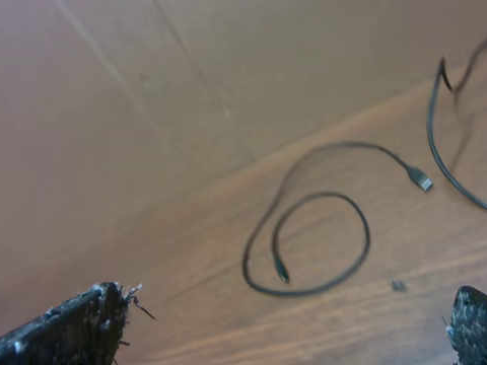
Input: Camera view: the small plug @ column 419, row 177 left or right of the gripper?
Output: right
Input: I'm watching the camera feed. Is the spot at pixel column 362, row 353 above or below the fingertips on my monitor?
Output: below
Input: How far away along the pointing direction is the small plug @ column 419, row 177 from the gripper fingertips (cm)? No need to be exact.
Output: ~27 cm
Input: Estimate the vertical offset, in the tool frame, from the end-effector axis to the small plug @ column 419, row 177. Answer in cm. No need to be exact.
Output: 8 cm down
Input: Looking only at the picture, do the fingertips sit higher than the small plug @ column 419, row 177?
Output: no
